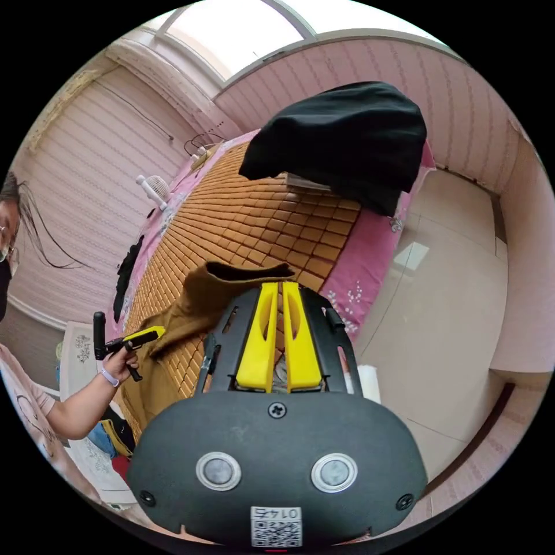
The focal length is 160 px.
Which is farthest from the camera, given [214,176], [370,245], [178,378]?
[214,176]

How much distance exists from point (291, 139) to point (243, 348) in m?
0.251

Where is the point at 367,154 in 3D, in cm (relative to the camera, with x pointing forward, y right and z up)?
(14.5, 11.0, 16.0)

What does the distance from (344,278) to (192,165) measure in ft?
4.453

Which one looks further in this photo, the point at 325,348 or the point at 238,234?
the point at 238,234

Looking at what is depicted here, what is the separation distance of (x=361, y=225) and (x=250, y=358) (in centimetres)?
24.6

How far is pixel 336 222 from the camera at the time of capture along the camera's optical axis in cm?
24.3

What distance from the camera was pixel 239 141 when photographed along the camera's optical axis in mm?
696

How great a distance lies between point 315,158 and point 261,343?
0.244 m

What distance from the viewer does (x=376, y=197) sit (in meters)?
0.193

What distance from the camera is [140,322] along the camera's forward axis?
21.13 inches

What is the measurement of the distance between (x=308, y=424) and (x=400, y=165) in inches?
9.81

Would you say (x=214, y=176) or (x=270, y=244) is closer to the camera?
(x=270, y=244)

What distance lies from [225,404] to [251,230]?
33.3 centimetres

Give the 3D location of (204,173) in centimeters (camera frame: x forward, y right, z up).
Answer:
(76.0, -42.7, 63.5)

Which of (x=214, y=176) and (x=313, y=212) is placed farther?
(x=214, y=176)

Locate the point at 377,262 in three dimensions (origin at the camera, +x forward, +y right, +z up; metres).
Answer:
(0.221, 0.153, 0.033)

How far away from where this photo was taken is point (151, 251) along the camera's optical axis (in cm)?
74.3

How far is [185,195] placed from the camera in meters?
0.784

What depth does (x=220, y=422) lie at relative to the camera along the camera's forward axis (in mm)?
40

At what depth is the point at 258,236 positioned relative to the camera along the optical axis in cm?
32.0

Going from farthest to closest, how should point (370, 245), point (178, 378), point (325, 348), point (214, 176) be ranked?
point (214, 176)
point (178, 378)
point (370, 245)
point (325, 348)

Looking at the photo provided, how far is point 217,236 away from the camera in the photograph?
40.2cm
